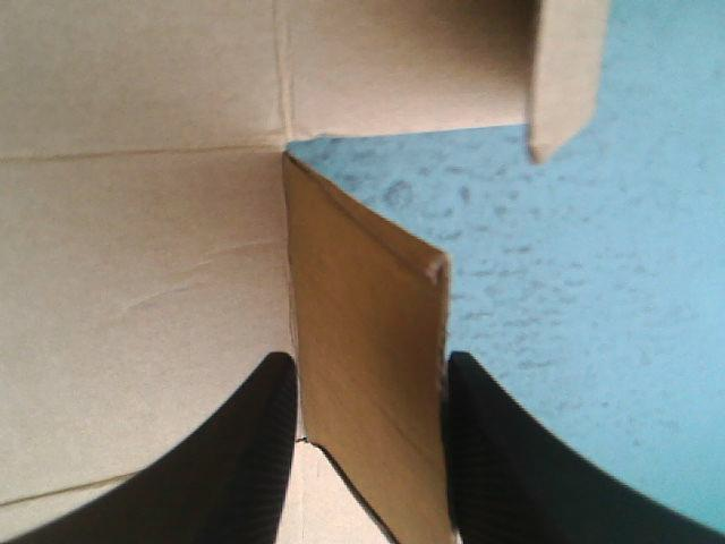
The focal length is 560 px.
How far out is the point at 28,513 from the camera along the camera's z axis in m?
0.170

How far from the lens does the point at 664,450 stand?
0.865ft

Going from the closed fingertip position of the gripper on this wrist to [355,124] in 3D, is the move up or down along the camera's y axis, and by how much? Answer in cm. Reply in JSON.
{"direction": "up", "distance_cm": 6.8}

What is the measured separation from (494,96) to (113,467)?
0.539 feet

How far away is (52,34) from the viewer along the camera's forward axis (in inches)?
5.20

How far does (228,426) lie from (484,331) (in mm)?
133

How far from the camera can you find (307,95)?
0.513ft

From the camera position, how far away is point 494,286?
0.198 metres

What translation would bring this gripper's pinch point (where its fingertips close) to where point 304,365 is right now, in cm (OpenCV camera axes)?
(-1.9, 0.5, 5.3)

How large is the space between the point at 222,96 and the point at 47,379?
0.306 ft

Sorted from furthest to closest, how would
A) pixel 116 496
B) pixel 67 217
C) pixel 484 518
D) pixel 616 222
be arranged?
pixel 616 222 > pixel 67 217 > pixel 484 518 > pixel 116 496

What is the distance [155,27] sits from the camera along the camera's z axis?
139 mm

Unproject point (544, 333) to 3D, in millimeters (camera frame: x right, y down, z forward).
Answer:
(69, 33, 214)

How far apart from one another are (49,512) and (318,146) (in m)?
0.139

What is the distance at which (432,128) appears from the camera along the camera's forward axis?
0.561ft

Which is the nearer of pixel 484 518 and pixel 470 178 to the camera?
pixel 484 518

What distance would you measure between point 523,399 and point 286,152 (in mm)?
138

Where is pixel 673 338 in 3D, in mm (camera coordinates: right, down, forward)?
(132, 39, 239)

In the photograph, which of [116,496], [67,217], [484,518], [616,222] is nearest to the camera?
[116,496]

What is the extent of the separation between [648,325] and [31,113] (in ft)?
0.748

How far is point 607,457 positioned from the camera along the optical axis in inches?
9.89

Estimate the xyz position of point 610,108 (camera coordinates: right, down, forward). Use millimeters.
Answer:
(83, -46, 189)

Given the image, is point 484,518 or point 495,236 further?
point 495,236

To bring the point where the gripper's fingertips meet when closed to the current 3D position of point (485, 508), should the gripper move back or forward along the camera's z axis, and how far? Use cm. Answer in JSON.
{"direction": "back", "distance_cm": 3.4}

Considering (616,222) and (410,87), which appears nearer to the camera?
(410,87)

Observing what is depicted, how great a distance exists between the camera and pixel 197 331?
169mm

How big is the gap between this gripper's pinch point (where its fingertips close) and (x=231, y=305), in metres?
0.064
